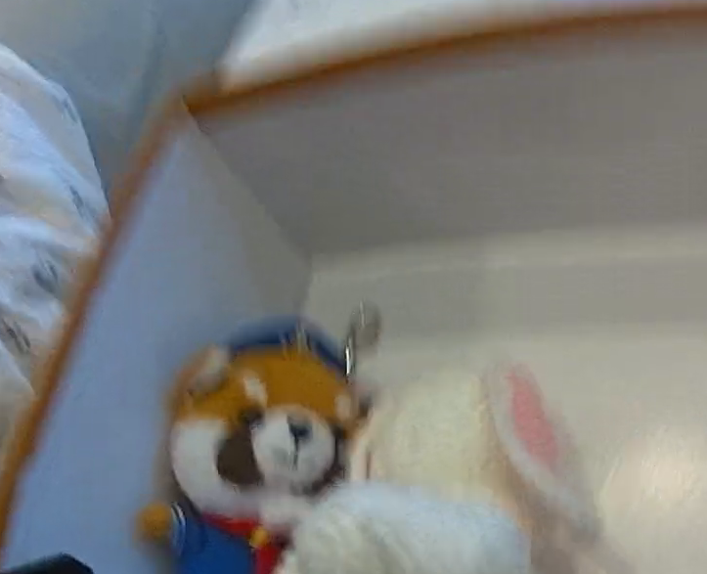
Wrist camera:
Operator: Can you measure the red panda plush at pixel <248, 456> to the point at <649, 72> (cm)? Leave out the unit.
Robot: 18.1
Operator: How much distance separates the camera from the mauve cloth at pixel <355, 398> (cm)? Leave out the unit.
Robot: not in this picture
